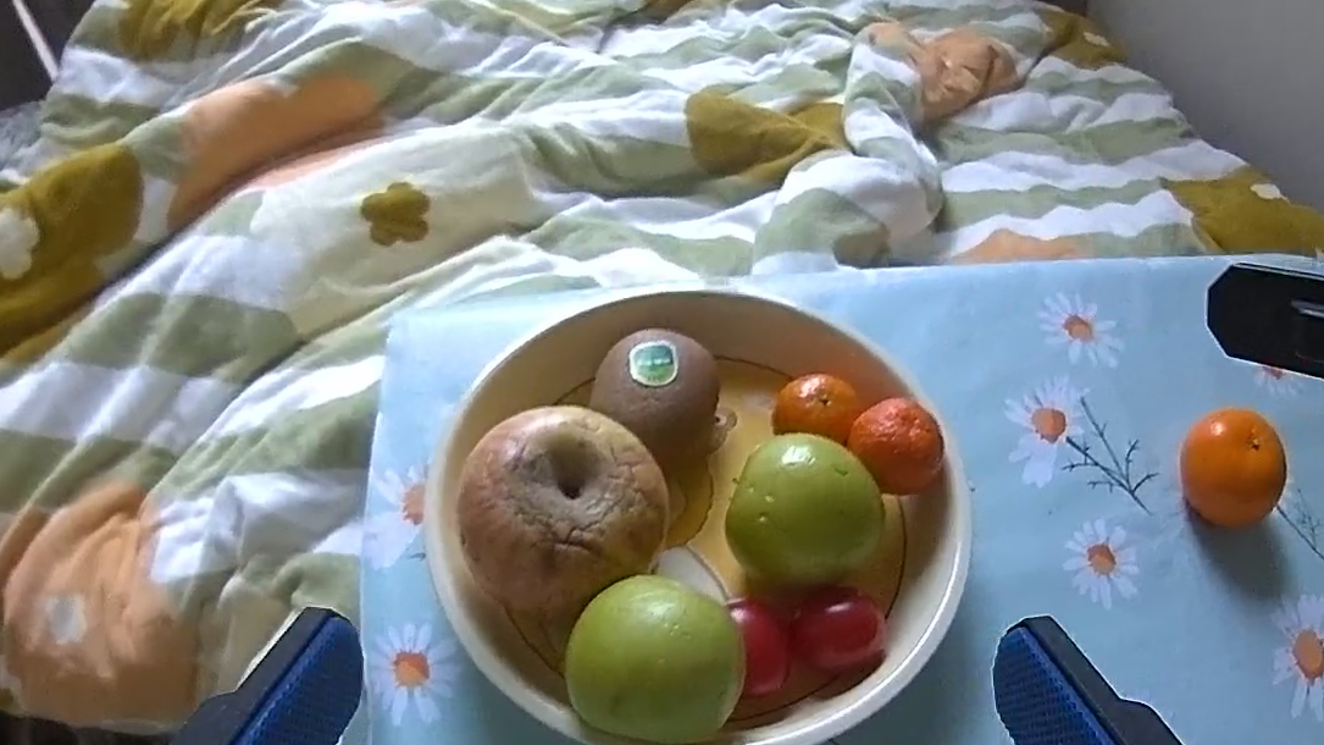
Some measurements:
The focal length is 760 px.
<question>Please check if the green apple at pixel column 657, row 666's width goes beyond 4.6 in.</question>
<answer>No</answer>
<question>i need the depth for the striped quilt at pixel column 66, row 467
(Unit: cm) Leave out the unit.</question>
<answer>48.3</answer>
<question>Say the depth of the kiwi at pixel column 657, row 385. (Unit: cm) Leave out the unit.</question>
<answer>28.4</answer>
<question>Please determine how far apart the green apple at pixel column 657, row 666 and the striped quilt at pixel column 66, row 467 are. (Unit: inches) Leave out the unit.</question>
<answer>23.4</answer>
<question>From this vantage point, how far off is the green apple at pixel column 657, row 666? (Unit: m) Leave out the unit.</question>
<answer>0.195</answer>
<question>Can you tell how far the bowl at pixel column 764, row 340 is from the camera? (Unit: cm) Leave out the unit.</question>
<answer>32.9</answer>
